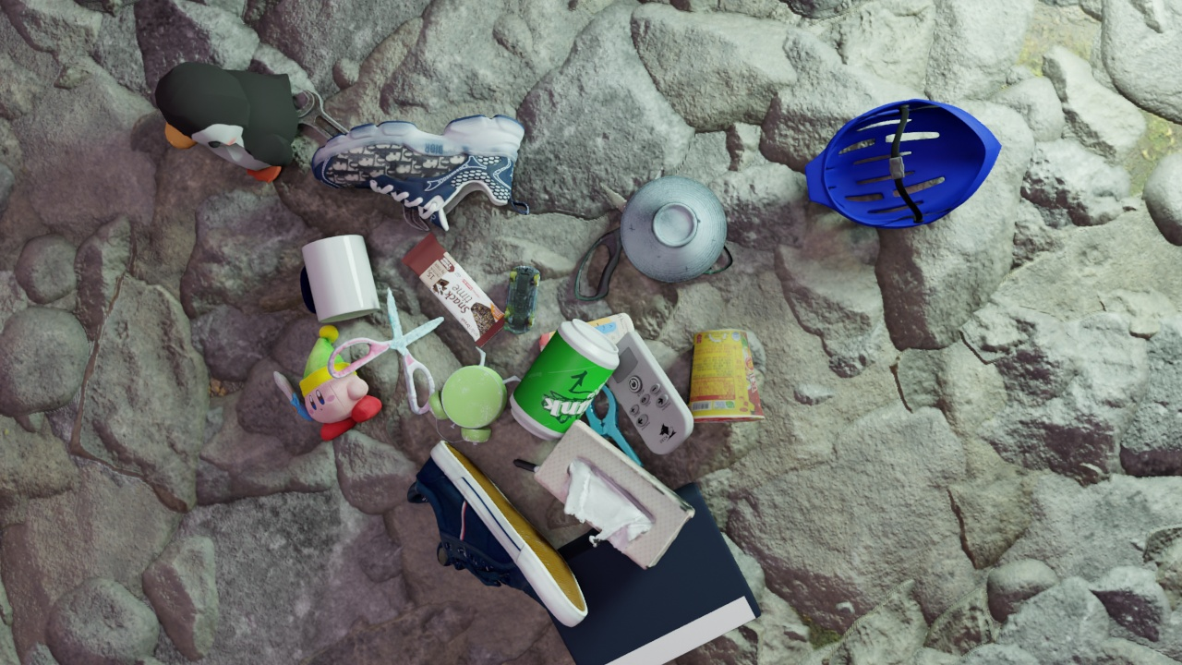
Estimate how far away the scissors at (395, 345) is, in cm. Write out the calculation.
Edge pixels: (333, 350), (434, 393)
True size across the line of sight ≈ 13.9 cm
Size in pixels = √((434 − 333)² + (393 − 350)²) = 110 px
Focal length ≈ 850 px
Distance = focal length × true size / size in pixels = 850 × 13.9 / 110 = 107.4 cm
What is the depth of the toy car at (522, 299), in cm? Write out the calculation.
Edge pixels: (526, 265), (517, 334)
True size across the line of sight ≈ 9.0 cm
Size in pixels = √((526 − 517)² + (334 − 265)²) = 70 px
Distance = focal length × true size / size in pixels = 850 × 9.0 / 70 = 109.3 cm
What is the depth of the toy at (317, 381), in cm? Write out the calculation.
Edge pixels: (322, 326), (376, 415)
True size across the line of sight ≈ 13.6 cm
Size in pixels = √((376 − 322)² + (415 − 326)²) = 104 px
Distance = focal length × true size / size in pixels = 850 × 13.6 / 104 = 111.2 cm
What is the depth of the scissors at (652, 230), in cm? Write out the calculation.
Edge pixels: (573, 290), (733, 256)
True size across the line of sight ≈ 21.2 cm
Size in pixels = √((733 − 573)² + (290 − 256)²) = 164 px
Distance = focal length × true size / size in pixels = 850 × 21.2 / 164 = 109.9 cm
